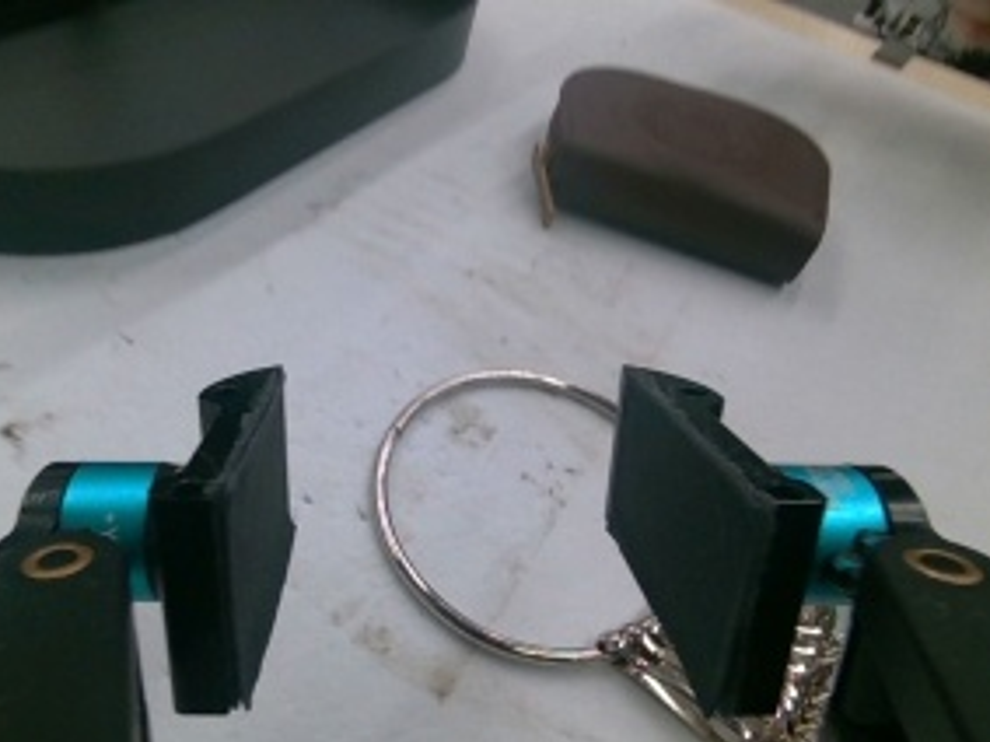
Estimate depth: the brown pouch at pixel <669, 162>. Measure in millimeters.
approx. 266 millimeters
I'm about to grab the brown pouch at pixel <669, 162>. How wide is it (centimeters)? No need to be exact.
approx. 10 centimeters
